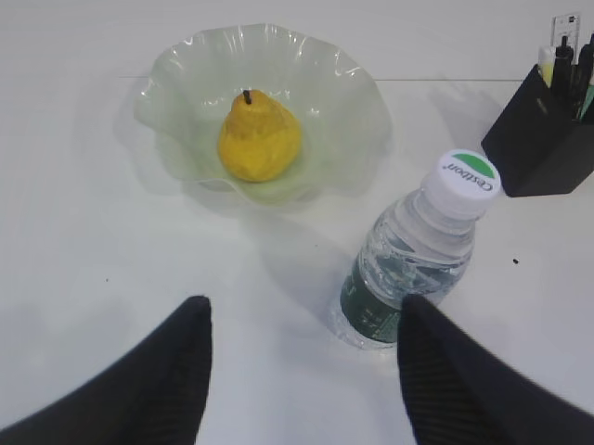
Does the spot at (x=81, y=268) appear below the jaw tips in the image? no
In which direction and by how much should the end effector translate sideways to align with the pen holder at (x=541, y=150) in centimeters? right 21 cm
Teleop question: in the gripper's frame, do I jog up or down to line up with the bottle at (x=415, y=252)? down
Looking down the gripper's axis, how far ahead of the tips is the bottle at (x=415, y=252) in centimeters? around 12 cm
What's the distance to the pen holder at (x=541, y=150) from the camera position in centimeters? around 40 cm
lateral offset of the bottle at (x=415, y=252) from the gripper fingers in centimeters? right 6 cm
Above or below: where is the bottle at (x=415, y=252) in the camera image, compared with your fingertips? above
